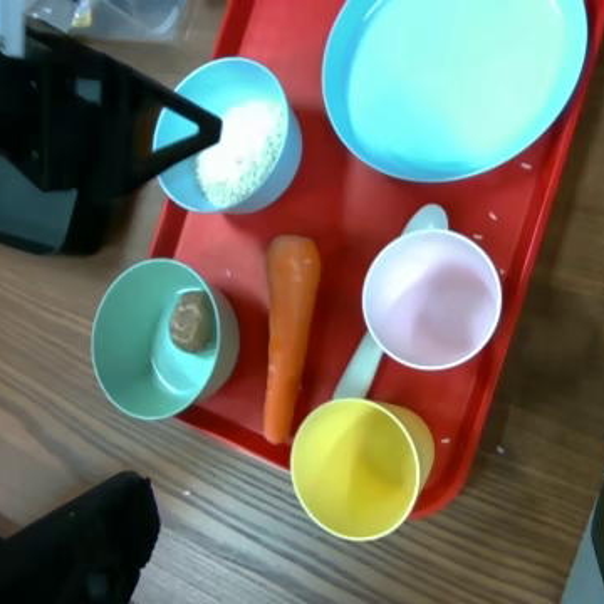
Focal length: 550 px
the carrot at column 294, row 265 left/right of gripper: left
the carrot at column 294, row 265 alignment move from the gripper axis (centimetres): left: 5, down: 6
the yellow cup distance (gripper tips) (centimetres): 28
